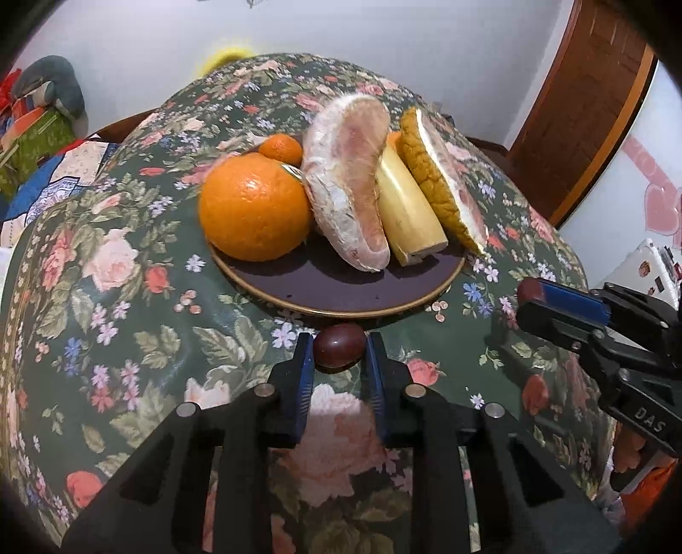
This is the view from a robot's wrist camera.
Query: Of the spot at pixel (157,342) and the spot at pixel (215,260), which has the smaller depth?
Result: the spot at pixel (157,342)
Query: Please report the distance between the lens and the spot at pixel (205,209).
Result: 11.6 centimeters
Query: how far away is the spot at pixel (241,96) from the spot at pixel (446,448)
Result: 44.3 centimeters
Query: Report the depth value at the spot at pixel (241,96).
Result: 30.9 centimeters
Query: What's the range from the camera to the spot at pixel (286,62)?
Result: 38.4 centimeters
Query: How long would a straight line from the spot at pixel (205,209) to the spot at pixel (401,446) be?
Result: 13.1 centimeters
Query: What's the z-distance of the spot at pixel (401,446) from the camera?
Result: 6.6 centimeters
